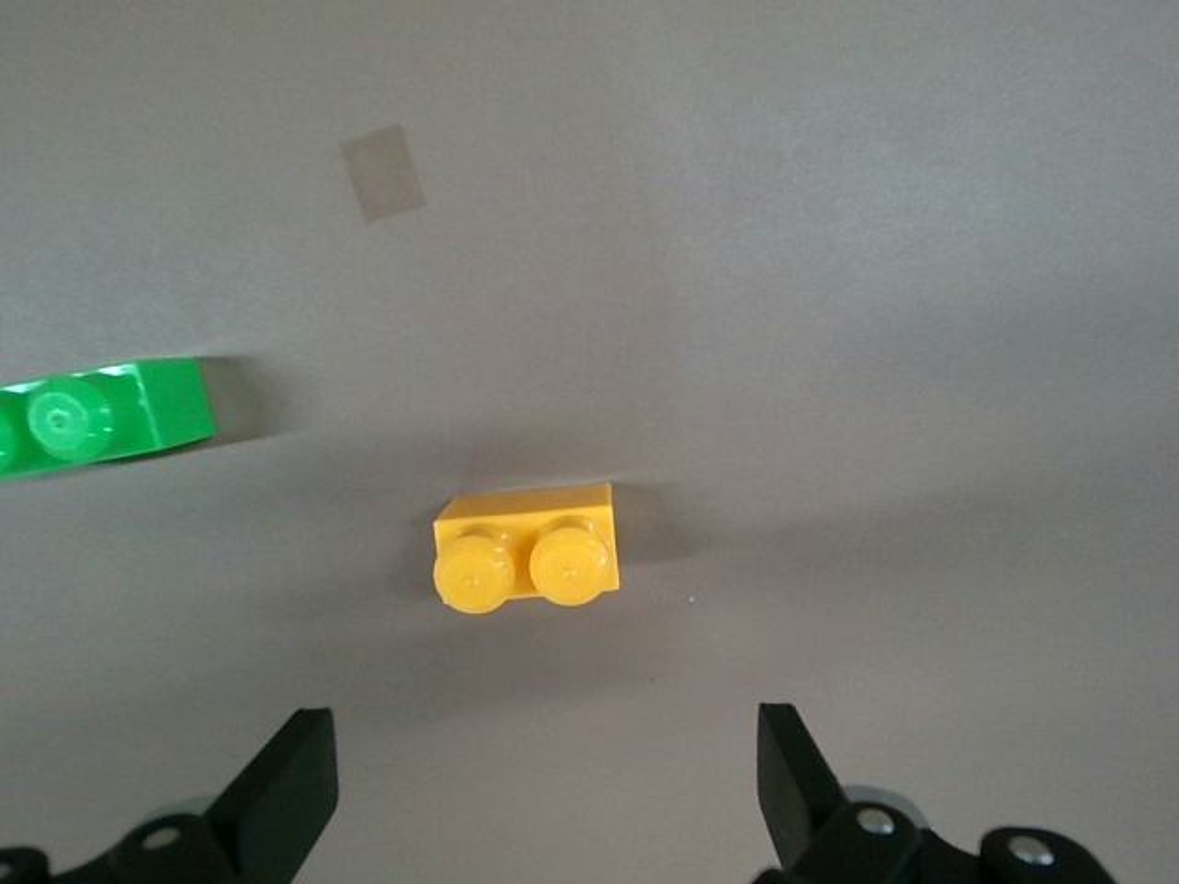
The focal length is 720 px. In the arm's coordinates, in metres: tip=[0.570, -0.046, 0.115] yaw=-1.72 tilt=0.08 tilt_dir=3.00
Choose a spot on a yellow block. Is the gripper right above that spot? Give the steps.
Yellow block: at (509, 544)
Going straight down, the gripper lands at: (563, 602)
Gap right in the picture ≈ -0.019 m
Gap up in the picture ≈ 0.017 m
Picture right, in the arm's axes = (cos(yaw), sin(yaw)) = (cos(-1.72), sin(-1.72)) = (-0.149, -0.989)
Picture up, in the arm's axes = (-sin(yaw), cos(yaw)) = (0.989, -0.149)
Move = gap right · picture right + gap up · picture up = -0.019 · (-0.149, -0.989) + 0.017 · (0.989, -0.149) = (0.020, 0.016) m
Target = tip + move = (0.570, -0.046) + (0.020, 0.016) = (0.590, -0.030) m
Length of the move = √(0.020² + 0.016²) = 0.026 m
Lined up (within 0.02 m)? 0.026 ≥ 0.02, so no
